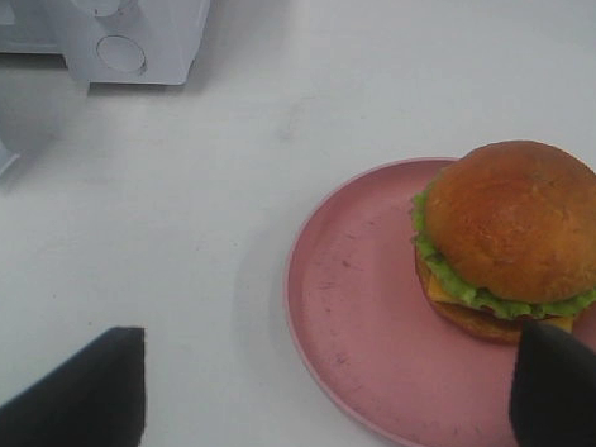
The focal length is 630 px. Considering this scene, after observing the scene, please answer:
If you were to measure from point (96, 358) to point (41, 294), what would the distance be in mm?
342

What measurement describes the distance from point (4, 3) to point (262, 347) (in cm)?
33.8

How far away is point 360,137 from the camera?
1.633 ft

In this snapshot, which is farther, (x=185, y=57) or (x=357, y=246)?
(x=185, y=57)

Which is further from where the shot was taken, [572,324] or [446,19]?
[446,19]

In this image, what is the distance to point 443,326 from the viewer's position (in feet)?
1.263

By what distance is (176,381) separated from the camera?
0.376m

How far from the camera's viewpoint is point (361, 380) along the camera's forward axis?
0.365m

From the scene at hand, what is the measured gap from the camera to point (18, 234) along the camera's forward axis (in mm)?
447

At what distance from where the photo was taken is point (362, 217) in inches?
17.09

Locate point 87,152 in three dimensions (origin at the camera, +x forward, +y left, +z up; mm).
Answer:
(496, 161, 55)

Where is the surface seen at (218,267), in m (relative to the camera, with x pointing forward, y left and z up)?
(0.424, 0.053, -0.029)

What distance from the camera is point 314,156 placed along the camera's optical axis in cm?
48.5

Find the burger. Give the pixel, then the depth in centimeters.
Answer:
[518, 241], 31.8 centimeters

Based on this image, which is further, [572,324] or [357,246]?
[357,246]

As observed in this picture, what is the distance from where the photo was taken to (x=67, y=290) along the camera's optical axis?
1.371ft

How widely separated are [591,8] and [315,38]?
0.275 meters

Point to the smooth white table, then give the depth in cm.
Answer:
(344, 79), 54.3 cm

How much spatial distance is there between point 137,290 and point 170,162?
0.375 feet
